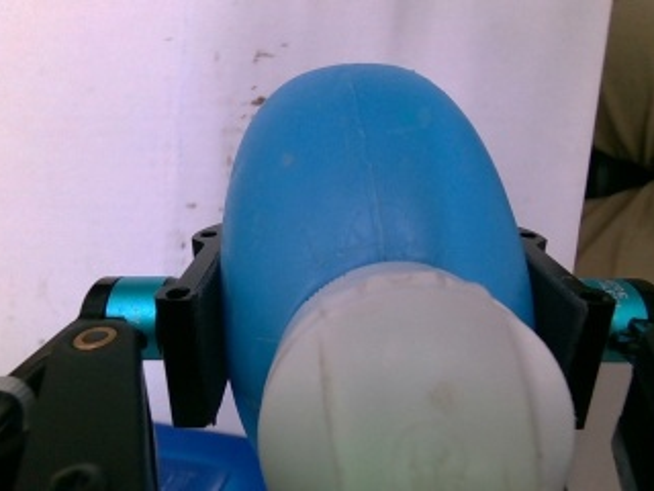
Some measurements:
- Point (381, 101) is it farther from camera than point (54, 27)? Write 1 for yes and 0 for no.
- 0
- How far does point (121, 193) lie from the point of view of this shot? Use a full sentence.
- As far as I can tell, point (121, 193) is 34.4 cm from the camera.
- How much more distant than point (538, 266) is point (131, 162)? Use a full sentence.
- From the camera, point (131, 162) is more distant than point (538, 266) by 24.8 cm.
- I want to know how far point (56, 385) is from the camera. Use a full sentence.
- Looking through the camera, point (56, 385) is about 6.1 cm away.
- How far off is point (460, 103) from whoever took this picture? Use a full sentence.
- Measured from the camera, point (460, 103) is 31.7 cm away.
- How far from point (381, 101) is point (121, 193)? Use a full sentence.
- Taking depth into account, point (121, 193) and point (381, 101) are 30.3 cm apart.
